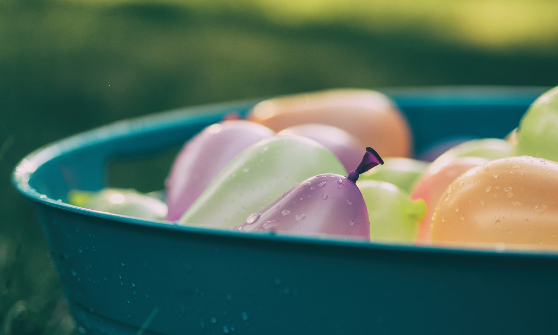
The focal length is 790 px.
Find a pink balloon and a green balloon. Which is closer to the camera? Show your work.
Pink balloon: pixel (207, 160), depth ≈ 44.8 cm
Green balloon: pixel (260, 179), depth ≈ 38.0 cm
Comparison: 38.0 < 44.8
Closer: green balloon
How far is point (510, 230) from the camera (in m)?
0.33
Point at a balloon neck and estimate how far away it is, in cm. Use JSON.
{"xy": [366, 163], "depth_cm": 35.6}
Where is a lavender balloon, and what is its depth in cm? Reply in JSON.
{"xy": [319, 206], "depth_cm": 33.7}
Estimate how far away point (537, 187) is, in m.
0.34
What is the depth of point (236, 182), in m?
0.38
